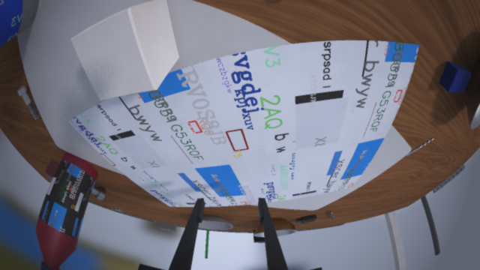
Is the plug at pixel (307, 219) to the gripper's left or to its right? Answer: right
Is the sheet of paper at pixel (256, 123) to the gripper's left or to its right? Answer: right
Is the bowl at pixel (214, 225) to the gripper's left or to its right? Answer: left
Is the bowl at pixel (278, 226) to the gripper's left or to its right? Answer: right
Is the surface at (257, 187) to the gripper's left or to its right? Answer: right
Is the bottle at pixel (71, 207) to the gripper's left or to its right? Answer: left
